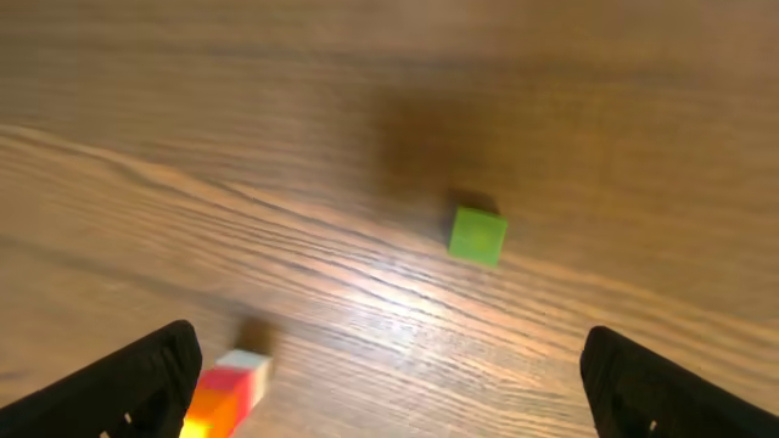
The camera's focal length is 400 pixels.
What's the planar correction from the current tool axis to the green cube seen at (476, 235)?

44mm to the right, 32mm down.

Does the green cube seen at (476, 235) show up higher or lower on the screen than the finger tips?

Higher.

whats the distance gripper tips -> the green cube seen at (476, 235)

123mm.

